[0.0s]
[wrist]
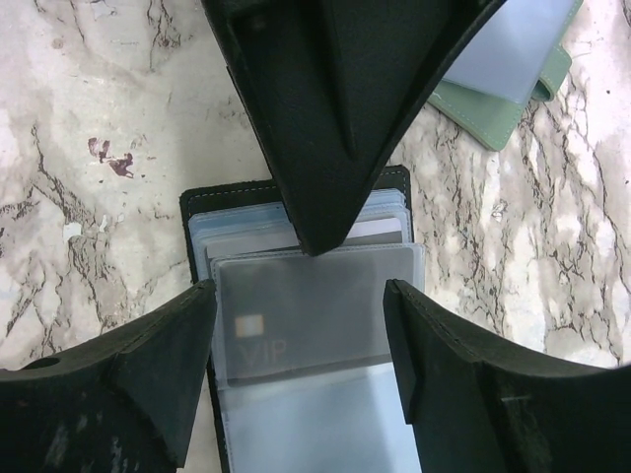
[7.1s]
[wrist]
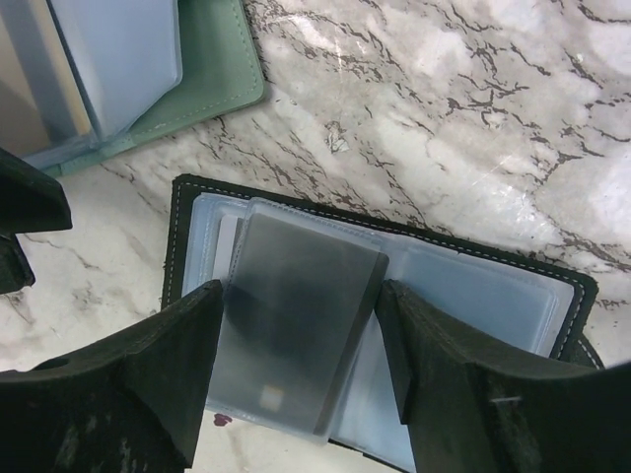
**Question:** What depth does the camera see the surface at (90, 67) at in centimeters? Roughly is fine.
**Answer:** 15 centimetres.

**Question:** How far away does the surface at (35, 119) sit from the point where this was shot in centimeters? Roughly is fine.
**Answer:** 15 centimetres.

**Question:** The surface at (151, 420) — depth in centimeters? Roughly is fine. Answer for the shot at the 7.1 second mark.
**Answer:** 9 centimetres.

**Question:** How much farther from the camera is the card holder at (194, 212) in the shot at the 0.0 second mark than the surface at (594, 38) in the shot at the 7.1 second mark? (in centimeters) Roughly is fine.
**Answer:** 4 centimetres.

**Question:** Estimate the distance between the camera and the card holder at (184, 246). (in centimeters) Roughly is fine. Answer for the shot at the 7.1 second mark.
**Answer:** 16 centimetres.

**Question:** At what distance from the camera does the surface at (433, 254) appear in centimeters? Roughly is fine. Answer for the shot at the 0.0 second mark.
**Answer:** 19 centimetres.

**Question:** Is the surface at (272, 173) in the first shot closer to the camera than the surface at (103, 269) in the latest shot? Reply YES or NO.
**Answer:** YES.

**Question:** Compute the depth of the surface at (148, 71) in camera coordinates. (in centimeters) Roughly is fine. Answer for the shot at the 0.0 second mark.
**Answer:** 16 centimetres.

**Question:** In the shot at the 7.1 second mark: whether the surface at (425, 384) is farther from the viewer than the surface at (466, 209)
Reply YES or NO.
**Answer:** NO.

